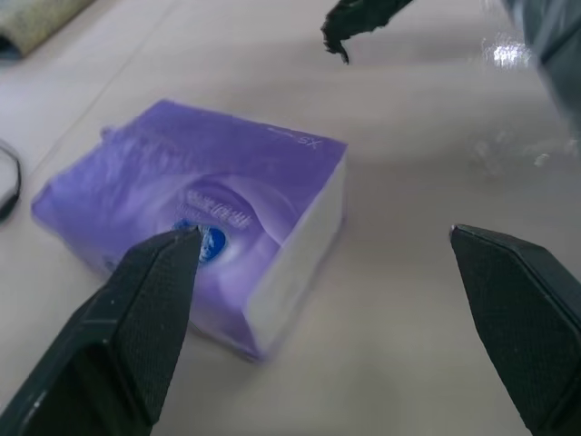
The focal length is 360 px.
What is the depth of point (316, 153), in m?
0.16
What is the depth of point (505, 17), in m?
0.32
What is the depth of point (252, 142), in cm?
17.5
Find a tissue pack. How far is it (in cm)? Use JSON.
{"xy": [259, 186], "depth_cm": 15.5}
